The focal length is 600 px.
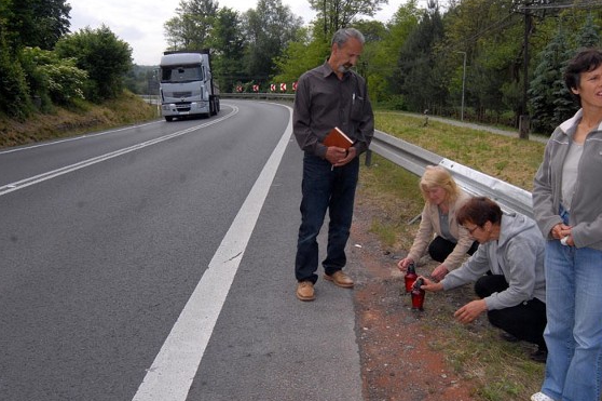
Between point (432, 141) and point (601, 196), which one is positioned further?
point (432, 141)

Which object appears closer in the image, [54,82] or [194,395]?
[194,395]

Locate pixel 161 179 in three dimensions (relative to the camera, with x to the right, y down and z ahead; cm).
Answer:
(-231, -34, 997)

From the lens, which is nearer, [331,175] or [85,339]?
[85,339]

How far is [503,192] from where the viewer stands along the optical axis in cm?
461

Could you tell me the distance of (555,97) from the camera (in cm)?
3096

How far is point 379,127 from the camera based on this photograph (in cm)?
2464

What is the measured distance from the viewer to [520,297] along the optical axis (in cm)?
347

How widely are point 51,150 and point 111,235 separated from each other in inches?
376

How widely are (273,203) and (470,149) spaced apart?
10.3 meters

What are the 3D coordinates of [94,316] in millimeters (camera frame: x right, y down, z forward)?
(-1409, 788, 4126)

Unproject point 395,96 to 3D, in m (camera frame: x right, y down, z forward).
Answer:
(10.24, -11.23, 64.73)

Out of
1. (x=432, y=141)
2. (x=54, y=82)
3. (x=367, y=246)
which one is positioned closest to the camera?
(x=367, y=246)

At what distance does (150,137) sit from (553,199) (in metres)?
17.0

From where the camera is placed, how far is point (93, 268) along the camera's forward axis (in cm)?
518

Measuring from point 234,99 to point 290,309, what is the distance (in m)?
74.8

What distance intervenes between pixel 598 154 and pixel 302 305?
244 cm

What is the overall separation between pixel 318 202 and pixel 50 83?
69.7ft

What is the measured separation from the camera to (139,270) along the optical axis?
512 centimetres

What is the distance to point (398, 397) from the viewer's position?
10.0ft

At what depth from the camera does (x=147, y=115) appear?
33043mm

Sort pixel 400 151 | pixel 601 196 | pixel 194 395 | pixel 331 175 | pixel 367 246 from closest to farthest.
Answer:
pixel 601 196 < pixel 194 395 < pixel 331 175 < pixel 367 246 < pixel 400 151

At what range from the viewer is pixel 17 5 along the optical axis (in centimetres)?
2210
